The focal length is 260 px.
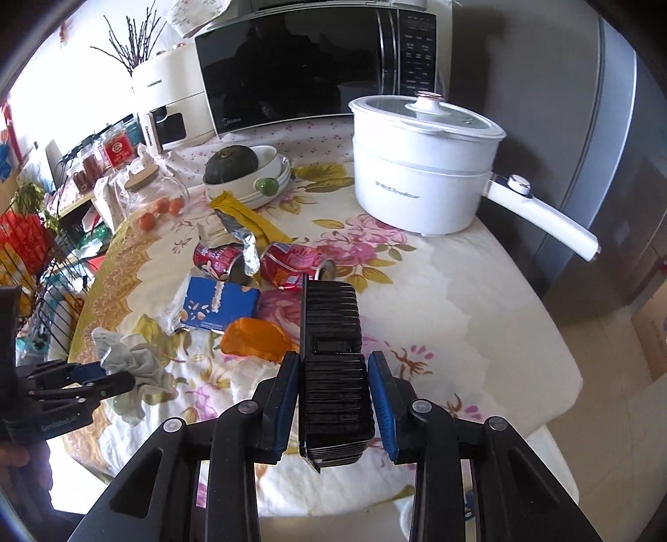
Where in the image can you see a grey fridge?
(617,138)

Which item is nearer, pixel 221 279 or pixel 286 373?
pixel 286 373

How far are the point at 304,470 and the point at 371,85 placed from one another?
586 mm

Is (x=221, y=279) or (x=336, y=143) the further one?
(x=336, y=143)

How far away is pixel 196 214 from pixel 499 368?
563mm

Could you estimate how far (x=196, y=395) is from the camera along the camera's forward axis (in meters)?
0.240

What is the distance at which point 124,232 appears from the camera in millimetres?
442

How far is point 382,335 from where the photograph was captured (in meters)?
0.272

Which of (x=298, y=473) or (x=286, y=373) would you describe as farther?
(x=298, y=473)

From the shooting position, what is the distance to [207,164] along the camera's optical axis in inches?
15.14

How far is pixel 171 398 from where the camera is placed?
9.21 inches

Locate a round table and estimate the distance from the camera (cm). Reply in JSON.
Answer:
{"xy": [480, 300], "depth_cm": 29.1}

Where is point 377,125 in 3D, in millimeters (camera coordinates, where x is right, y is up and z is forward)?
(51, 206, 263)

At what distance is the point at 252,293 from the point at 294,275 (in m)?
0.054

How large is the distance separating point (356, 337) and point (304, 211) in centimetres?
33.1

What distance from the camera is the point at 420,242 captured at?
361mm

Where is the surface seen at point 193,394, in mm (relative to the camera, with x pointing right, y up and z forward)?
(-158, -113, 240)

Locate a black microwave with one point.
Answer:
(309, 71)

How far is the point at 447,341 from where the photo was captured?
261 millimetres

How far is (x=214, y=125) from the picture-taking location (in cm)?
39.2
